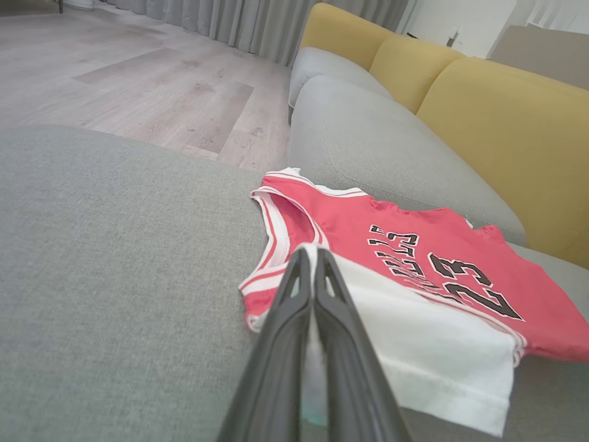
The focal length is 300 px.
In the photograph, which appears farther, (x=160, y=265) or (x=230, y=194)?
(x=230, y=194)

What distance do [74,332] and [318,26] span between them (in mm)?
2810

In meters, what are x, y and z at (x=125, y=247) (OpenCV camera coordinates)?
(-0.129, 0.020, 0.233)

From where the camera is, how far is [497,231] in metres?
0.478

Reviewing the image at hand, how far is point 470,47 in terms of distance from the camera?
1.765 m

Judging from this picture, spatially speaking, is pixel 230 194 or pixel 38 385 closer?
pixel 38 385

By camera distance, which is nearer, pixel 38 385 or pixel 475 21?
pixel 38 385

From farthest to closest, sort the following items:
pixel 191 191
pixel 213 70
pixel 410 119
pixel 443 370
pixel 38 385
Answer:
pixel 213 70
pixel 410 119
pixel 191 191
pixel 38 385
pixel 443 370

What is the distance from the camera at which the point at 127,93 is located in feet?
4.650

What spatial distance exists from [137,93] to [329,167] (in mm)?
1238

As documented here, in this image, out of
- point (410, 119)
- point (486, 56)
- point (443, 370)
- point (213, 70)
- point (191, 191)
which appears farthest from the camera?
point (213, 70)

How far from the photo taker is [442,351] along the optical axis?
129 mm

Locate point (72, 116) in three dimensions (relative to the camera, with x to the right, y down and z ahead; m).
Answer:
(-0.792, -0.371, 1.100)

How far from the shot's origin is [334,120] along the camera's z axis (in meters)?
0.843

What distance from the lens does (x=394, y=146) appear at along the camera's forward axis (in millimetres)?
757

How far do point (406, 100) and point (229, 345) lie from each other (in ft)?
5.865

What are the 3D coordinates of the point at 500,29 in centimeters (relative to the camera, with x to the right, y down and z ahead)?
(109.1, -102.2, 153.0)

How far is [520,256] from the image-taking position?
17.05 inches

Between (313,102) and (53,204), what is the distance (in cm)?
96.9

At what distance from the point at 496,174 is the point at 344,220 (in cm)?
80.8

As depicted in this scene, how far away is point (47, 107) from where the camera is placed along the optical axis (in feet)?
3.596

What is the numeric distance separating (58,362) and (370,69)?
2.812 meters

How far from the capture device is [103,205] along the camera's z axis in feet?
0.871
